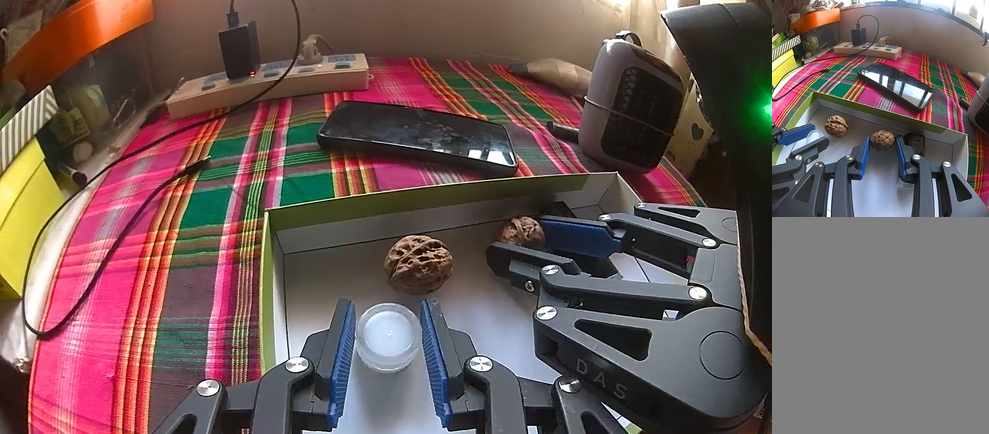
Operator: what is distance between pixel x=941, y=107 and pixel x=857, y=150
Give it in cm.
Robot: 16.7
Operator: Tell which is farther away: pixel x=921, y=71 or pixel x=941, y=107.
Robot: pixel x=921, y=71
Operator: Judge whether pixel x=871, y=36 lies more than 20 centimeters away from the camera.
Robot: Yep.
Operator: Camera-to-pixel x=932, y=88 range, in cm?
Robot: 19.0
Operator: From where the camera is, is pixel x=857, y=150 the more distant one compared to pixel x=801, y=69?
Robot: Nope.
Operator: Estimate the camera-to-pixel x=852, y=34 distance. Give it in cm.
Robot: 28.1
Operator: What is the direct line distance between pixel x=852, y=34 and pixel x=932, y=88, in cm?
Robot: 31.1
